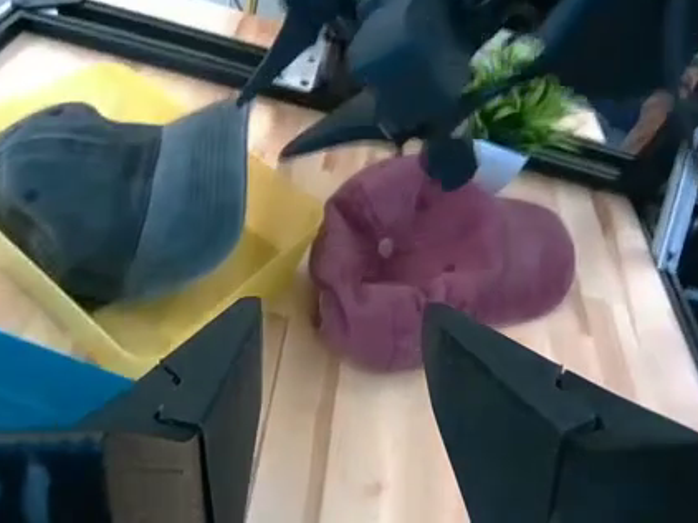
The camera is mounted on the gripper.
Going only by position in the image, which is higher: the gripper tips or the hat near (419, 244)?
In the image, the hat near (419, 244) appears higher than the gripper tips.

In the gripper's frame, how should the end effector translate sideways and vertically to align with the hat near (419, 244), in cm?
To line the gripper up with the hat near (419, 244) in its own frame, it should move 9.3 cm right and 11.6 cm down.

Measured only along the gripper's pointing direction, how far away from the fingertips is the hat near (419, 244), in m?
In the gripper's forward direction, the gap from the tips to the hat near (419, 244) measures 0.342 m.

